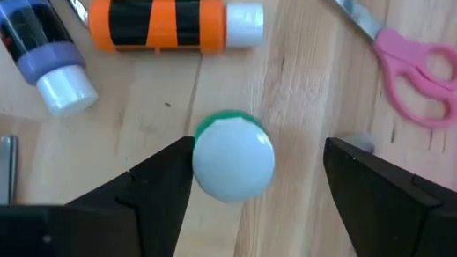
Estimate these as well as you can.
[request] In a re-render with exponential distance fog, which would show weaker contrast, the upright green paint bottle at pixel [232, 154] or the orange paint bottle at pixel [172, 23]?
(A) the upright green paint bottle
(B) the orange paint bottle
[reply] (B) the orange paint bottle
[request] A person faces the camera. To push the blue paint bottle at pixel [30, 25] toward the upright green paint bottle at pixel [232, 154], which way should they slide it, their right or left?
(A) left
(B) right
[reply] (A) left
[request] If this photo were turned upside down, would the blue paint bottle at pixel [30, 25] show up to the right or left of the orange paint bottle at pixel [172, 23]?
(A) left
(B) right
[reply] (B) right
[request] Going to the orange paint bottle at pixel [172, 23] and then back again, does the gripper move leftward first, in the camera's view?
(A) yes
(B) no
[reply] (A) yes
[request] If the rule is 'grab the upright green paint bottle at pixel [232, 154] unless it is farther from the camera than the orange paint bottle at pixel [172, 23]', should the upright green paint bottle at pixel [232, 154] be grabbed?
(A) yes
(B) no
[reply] (A) yes
